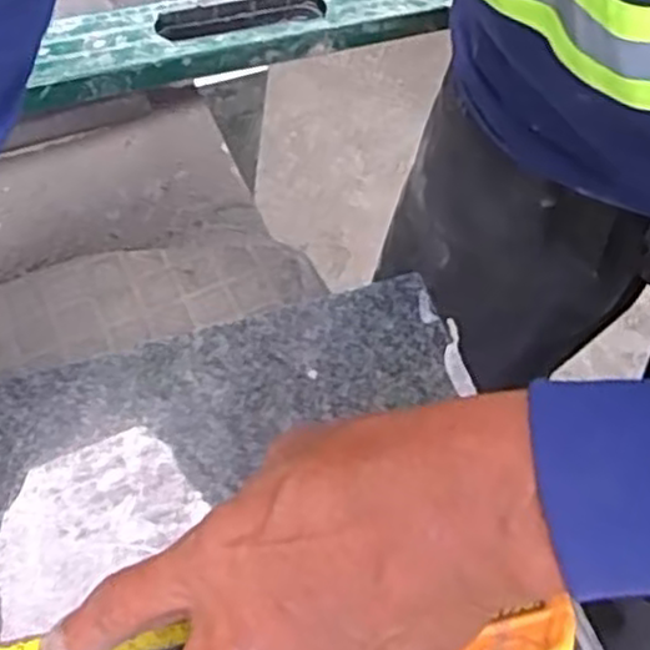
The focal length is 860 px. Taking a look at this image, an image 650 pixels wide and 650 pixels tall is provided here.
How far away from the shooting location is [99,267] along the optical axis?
44.6 cm

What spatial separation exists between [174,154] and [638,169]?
0.28 meters

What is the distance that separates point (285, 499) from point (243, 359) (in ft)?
0.42

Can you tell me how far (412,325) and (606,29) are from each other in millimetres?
176

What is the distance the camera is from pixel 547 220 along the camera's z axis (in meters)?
0.52

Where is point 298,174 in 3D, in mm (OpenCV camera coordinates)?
(-49, -270, 1492)

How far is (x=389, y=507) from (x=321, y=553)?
26 millimetres

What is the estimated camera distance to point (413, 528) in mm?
266

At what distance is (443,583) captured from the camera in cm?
26.8

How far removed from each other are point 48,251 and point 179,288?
0.09m

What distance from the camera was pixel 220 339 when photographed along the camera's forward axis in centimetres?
40.7

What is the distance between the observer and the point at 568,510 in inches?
10.12

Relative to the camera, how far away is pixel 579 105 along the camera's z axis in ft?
1.10

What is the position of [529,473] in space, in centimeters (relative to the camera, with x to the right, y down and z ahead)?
(5.7, 4.0, 25.5)

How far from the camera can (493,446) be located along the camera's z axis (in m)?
0.26

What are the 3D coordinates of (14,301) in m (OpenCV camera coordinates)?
(-0.162, -0.013, 0.434)

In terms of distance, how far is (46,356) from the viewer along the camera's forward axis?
42.1 centimetres
